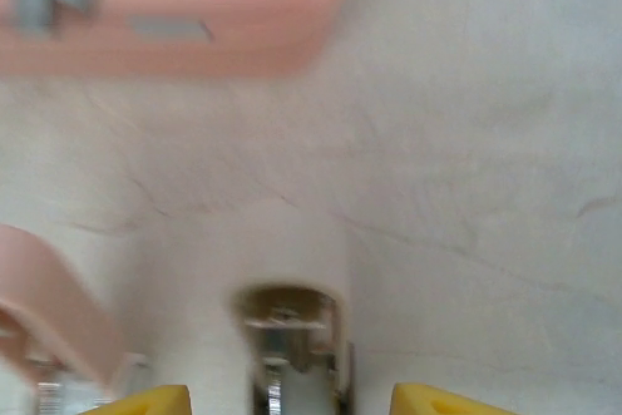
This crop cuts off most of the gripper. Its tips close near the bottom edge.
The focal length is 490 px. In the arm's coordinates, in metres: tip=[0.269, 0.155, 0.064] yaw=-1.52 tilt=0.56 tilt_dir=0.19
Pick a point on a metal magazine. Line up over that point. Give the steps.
Metal magazine: pixel (295, 413)
Going straight down, the gripper lands at: (298, 379)
Offset right in the picture ≈ -0.001 m
Offset up in the picture ≈ -0.009 m
Picture right, in the arm's axes = (cos(yaw), sin(yaw)) = (cos(-1.52), sin(-1.52)) = (0.051, -0.999)
Picture up, in the arm's axes = (-sin(yaw), cos(yaw)) = (0.999, 0.051)
Move = offset right × picture right + offset up × picture up = -0.001 × (0.051, -0.999) + (-0.009) × (0.999, 0.051) = (-0.009, 0.001) m
Target = tip + move = (0.269, 0.155) + (-0.009, 0.001) = (0.260, 0.156) m
Length of the move = √((-0.009)² + 0.001²) = 0.009 m
Lined up already (within 0.02 m)? 0.009 < 0.02, so yes
